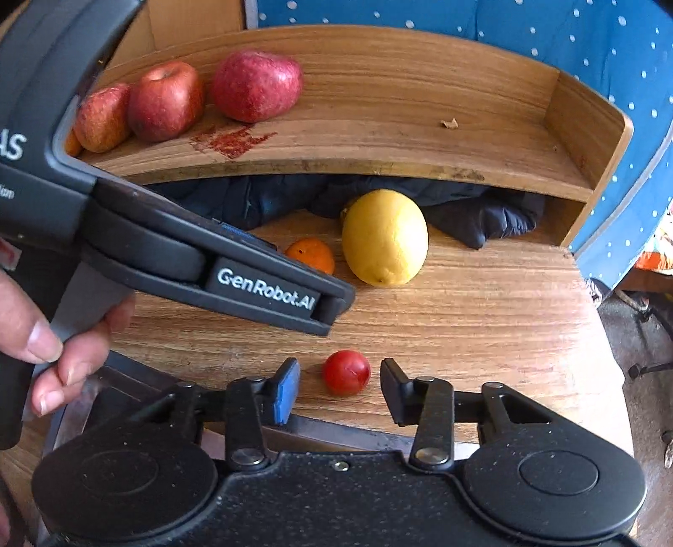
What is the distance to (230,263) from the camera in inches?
3.13

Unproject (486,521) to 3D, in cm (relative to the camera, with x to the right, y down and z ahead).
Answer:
(2.4, 3.8, 3.7)

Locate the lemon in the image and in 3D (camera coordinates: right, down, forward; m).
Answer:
(384, 237), at (0.025, -0.029, 0.175)

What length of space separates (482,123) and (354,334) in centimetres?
20.3

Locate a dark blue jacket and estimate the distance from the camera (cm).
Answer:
[483, 210], 21.5 cm

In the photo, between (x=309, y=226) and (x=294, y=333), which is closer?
(x=294, y=333)

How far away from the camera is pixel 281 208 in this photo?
0.226 meters

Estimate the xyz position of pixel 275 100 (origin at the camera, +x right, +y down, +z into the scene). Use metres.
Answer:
(-0.045, -0.132, 0.188)

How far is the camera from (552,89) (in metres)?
0.202

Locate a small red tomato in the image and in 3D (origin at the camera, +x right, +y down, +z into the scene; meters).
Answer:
(346, 372), at (0.003, 0.043, 0.160)

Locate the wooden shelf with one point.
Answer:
(420, 139)

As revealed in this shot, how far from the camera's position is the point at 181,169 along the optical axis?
0.185 m

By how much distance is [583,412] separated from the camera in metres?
0.152

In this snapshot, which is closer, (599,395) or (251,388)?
(251,388)

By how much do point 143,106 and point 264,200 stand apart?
12.5cm

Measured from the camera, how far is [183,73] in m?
0.175

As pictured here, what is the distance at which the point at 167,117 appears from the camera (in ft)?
0.590

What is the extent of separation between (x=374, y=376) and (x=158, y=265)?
0.138m

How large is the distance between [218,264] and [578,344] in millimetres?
237

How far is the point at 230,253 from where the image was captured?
77 mm

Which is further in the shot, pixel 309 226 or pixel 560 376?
pixel 309 226
